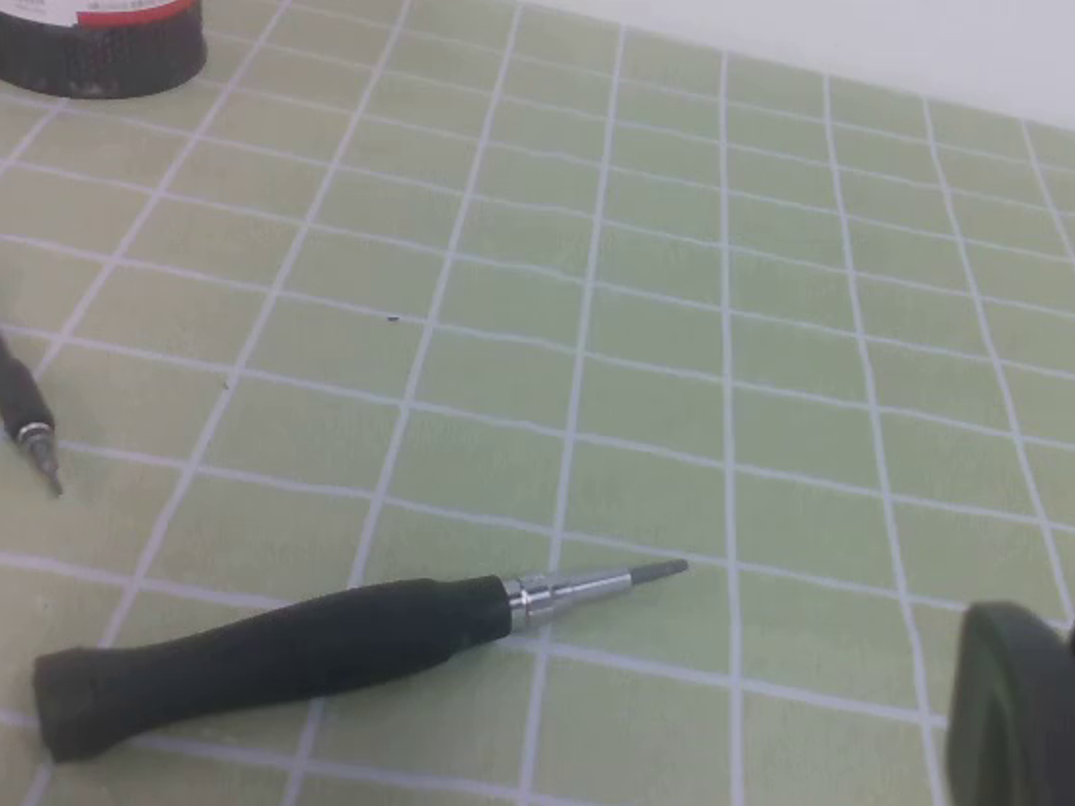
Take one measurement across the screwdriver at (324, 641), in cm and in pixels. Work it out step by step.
Real span ≈ 14.0 cm
Opposite edges: (40, 713), (611, 570)
Span in the image = √((611 - 40)² + (713 - 570)²) = 589 px
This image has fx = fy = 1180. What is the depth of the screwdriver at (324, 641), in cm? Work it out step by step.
Distance from the camera = focal length × real span / span in the image = 1180 × 14.0 / 589 = 28.0 cm
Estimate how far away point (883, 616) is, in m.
0.331
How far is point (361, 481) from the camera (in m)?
0.327
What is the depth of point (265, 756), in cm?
26.1
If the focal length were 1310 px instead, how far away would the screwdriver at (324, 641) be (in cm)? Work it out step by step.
Distance from the camera = focal length × real span / span in the image = 1310 × 14.0 / 589 = 31.1 cm
